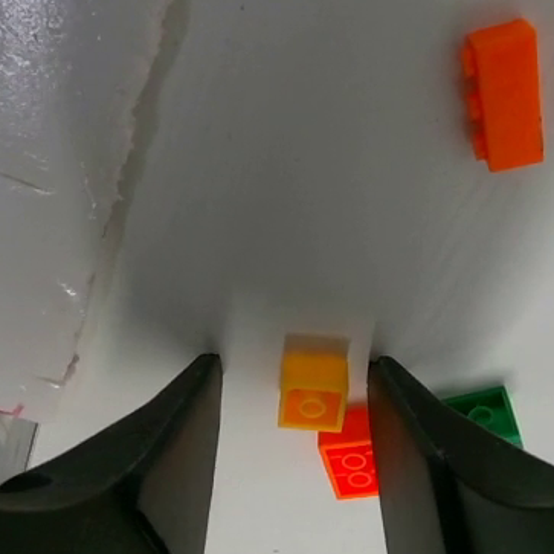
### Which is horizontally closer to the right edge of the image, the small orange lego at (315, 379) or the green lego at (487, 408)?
the green lego

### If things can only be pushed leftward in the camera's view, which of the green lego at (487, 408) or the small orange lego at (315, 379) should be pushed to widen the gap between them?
the small orange lego

